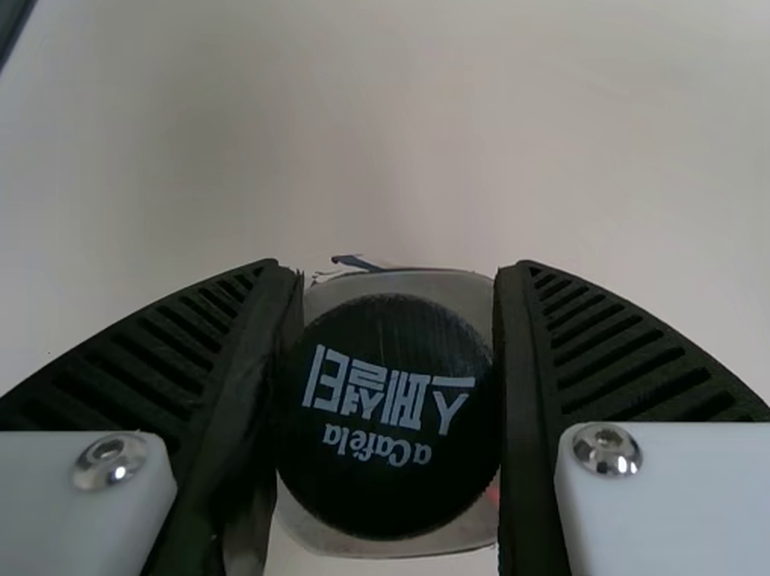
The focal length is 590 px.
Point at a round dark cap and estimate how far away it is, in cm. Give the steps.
Location: (388, 410)
Edges: (388, 295), (388, 538)
Apparent span = 538 − 295 = 243 px
Actual span ≈ 3.9 cm
Distance from the camera = focal length × actual span / apparent span = 590 × 3.9 / 243 = 9.5 cm
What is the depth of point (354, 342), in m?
0.098
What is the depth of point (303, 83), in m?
0.302
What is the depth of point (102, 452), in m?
0.067
